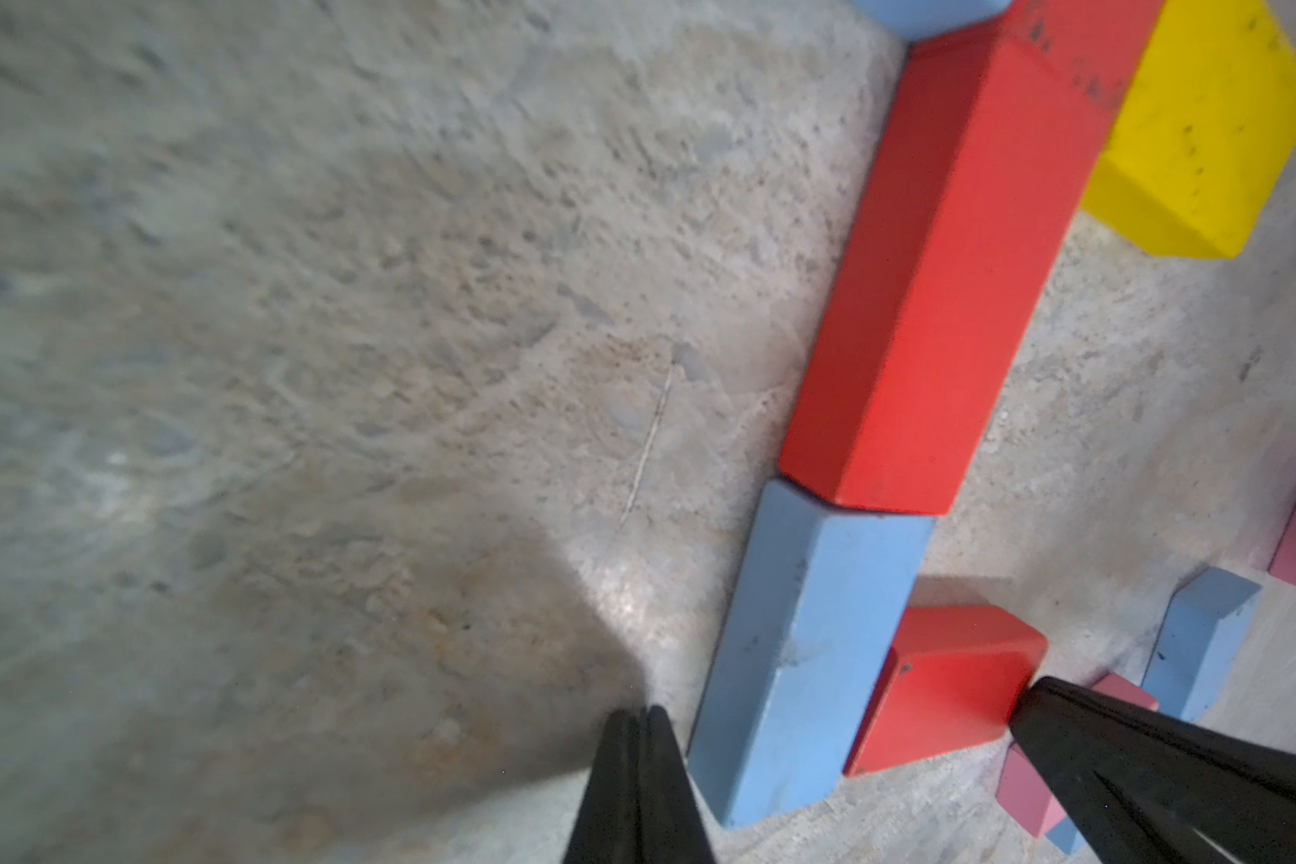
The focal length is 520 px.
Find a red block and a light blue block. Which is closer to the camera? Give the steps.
Red block: at (1009, 89), depth: about 7.0 cm
Light blue block: at (1209, 614), depth: about 19.6 cm
Depths: 7.0 < 19.6
Answer: red block
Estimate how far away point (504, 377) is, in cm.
7.0
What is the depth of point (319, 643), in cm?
7.1
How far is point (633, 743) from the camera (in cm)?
8.2
